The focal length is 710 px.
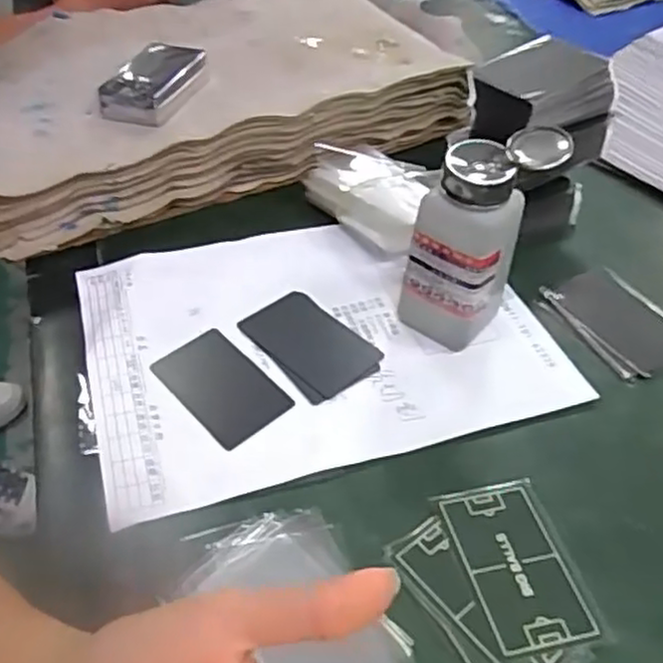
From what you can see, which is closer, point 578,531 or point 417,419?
point 578,531

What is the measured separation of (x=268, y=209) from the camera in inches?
23.22

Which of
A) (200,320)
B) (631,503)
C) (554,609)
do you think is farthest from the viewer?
(200,320)

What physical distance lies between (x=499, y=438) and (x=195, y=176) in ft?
0.975

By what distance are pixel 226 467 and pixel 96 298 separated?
0.172 metres

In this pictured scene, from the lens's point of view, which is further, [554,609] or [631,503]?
[631,503]

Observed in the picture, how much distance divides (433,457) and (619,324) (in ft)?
0.564

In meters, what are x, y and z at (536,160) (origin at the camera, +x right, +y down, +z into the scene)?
(0.112, -0.095, 0.398)

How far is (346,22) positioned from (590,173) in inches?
10.74

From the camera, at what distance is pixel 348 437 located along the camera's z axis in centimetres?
42.3

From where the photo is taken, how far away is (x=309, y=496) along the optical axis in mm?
392

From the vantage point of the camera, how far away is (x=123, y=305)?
48.5cm

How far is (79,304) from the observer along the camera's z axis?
49.2 centimetres

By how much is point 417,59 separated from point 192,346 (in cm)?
33.1

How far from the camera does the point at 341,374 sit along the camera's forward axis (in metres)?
0.455

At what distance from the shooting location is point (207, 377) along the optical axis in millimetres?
449

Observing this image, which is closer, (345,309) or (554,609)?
(554,609)

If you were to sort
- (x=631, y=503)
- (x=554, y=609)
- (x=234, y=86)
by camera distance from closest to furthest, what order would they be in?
(x=554, y=609)
(x=631, y=503)
(x=234, y=86)

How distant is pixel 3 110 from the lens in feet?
1.766

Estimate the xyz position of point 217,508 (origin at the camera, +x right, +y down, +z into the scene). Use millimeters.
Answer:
(-63, 95, 385)

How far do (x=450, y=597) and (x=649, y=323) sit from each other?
0.243 m

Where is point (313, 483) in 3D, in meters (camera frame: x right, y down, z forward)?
(-0.012, 0.083, 0.397)

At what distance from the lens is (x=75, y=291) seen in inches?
19.69
